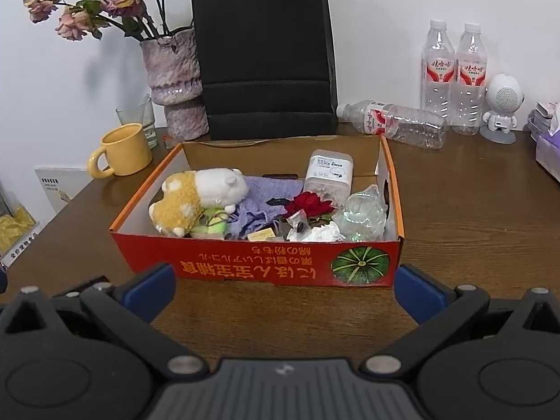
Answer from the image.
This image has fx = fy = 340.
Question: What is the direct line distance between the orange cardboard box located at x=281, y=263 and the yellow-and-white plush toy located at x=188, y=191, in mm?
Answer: 170

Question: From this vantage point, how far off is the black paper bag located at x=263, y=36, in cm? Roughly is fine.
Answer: 56

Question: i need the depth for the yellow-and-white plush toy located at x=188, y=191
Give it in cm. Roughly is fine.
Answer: 43

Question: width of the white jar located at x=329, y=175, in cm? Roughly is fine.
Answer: 6

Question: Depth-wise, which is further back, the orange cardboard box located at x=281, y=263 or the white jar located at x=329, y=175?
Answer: white jar

